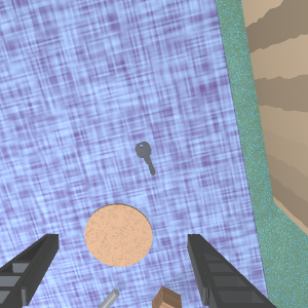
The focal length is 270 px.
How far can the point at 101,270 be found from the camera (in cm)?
42.0

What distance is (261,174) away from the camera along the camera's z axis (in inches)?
48.55

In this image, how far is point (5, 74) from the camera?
351mm

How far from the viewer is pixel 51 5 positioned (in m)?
0.33

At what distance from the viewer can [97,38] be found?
0.34m

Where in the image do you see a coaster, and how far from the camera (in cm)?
(118, 235), 40.1 cm

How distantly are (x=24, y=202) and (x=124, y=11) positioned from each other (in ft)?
0.97

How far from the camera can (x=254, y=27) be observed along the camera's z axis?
1.01m

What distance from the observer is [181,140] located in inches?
14.64

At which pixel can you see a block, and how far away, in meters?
(166,307), 0.396 meters

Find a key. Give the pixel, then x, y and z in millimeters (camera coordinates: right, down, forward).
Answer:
(145, 155), at (-12, 2, 373)

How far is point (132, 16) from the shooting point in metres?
0.34

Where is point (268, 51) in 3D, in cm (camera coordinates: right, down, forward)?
(39.5, -35.3, 94.0)

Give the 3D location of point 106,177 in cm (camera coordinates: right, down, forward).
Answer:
(-6.7, 3.4, 38.5)
